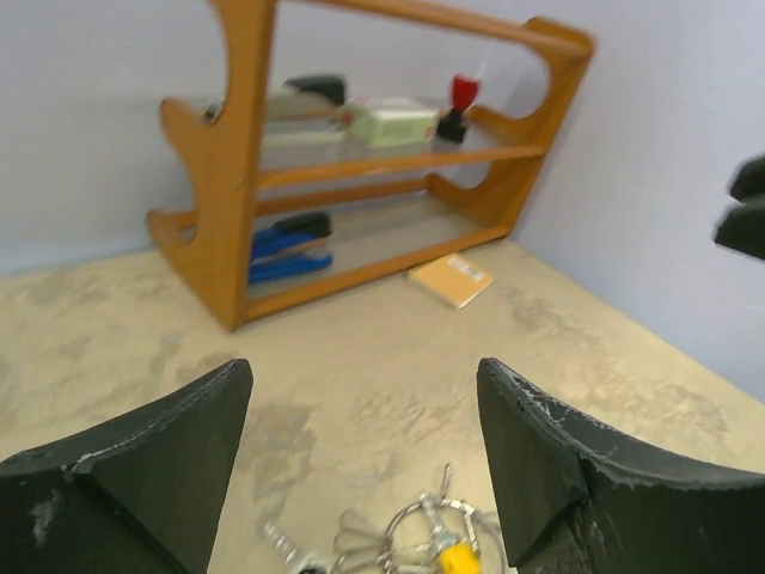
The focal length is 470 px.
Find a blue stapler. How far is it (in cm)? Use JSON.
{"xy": [288, 248], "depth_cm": 50.9}
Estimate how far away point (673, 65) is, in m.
0.588
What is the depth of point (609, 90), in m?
0.650
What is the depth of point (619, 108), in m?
0.645
